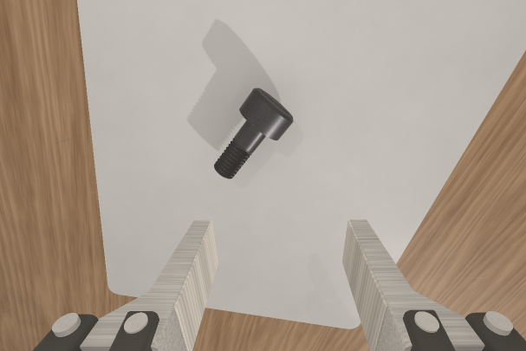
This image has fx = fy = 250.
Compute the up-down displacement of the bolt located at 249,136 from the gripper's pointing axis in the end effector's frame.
Aligning the fingers with the bolt located at 249,136, as seen in the wrist camera, takes a vertical move of 1.1 cm up.
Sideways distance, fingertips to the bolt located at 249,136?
Measured sideways from the fingers, the position of the bolt located at 249,136 is 2.3 cm left.
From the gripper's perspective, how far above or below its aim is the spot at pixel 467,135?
The gripper's vertical error to the spot at pixel 467,135, expressed in its own frame, is 0.4 cm up.
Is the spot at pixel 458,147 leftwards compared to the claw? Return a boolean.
false
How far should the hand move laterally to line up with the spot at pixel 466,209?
Compared with the fingertips, the spot at pixel 466,209 sits off to the side by 19.0 cm right.
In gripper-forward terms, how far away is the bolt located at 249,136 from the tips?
The along-axis distance from the fingertips to the bolt located at 249,136 works out to 11.0 cm.
